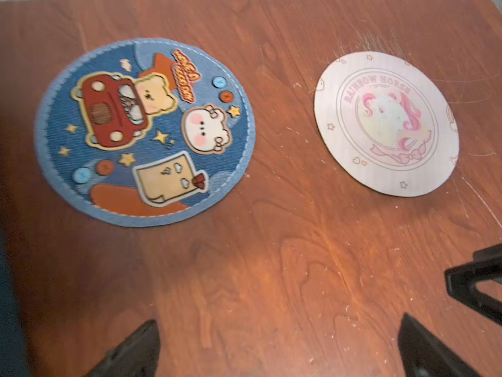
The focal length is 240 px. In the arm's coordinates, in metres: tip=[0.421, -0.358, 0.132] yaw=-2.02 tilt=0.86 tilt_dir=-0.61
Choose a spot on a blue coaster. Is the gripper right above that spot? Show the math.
Blue coaster: pixel (145, 138)
Spot straight below the gripper: (256, 305)
Error right in the picture ~ -0.107 m
Error up in the picture ~ 0.132 m
Picture right, in the arm's axes = (cos(yaw), sin(yaw)) = (cos(-2.02), sin(-2.02)) = (-0.434, -0.901)
Picture up, in the arm's axes = (-sin(yaw), cos(yaw)) = (0.901, -0.434)
Move = error right * picture right + error up * picture up = -0.107 * (-0.434, -0.901) + 0.132 * (0.901, -0.434) = (0.165, 0.039) m
New position = tip + move = (0.421, -0.358) + (0.165, 0.039) = (0.586, -0.319) m
Distance to move = sqrt(0.165**2 + 0.039**2) = 0.170 m
Lined up (within 0.02 m)? 0.170 >= 0.02, so no
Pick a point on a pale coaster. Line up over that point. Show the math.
Pale coaster: pixel (384, 115)
Spot straight below the gripper: (256, 305)
Error right in the picture ~ 0.140 m
Error up in the picture ~ 0.184 m
Picture right, in the arm's axes = (cos(yaw), sin(yaw)) = (cos(-2.02), sin(-2.02)) = (-0.434, -0.901)
Picture up, in the arm's axes = (-sin(yaw), cos(yaw)) = (0.901, -0.434)
Move = error right * picture right + error up * picture up = 0.140 * (-0.434, -0.901) + 0.184 * (0.901, -0.434) = (0.105, -0.206) m
New position = tip + move = (0.421, -0.358) + (0.105, -0.206) = (0.526, -0.564) m
Distance to move = sqrt(0.105**2 + (-0.206)**2) = 0.231 m
Lined up before moving (within 0.02 m)? 0.231 >= 0.02, so no
